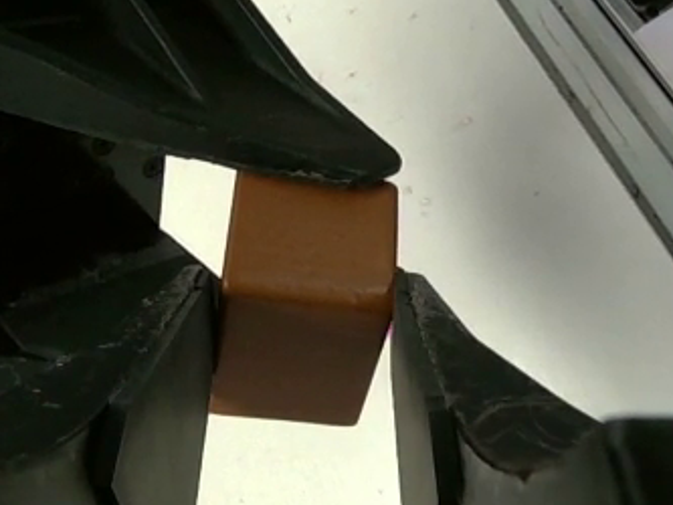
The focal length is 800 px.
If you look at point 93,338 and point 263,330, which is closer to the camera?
point 263,330

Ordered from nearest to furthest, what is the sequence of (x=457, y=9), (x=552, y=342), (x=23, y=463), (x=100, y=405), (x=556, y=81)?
(x=23, y=463) < (x=100, y=405) < (x=552, y=342) < (x=556, y=81) < (x=457, y=9)

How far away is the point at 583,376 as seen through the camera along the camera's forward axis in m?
0.408

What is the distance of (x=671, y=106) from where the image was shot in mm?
423

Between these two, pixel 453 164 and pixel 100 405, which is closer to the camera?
pixel 100 405

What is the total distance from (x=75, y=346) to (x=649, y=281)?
31.5cm

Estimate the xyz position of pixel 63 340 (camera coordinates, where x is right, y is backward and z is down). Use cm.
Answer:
(-5.9, -17.4, 1.9)

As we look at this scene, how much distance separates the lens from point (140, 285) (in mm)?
194

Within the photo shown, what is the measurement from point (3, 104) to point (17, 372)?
6.4cm

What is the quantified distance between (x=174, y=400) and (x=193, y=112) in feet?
0.186

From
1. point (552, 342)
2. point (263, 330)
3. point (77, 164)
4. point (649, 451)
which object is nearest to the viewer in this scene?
point (649, 451)

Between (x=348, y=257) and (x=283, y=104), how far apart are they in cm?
3.5

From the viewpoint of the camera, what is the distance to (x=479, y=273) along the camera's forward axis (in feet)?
1.482

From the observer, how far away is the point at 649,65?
434 millimetres

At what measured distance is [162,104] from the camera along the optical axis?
0.141 meters

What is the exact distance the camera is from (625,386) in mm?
396

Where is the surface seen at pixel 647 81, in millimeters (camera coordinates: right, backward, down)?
(173, -434, -95)

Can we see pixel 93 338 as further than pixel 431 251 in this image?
No

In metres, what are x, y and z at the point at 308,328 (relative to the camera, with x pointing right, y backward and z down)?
(-0.005, -0.139, 0.013)

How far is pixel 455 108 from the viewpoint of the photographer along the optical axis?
489 mm

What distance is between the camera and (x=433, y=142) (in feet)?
1.611

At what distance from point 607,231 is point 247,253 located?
1.070 ft
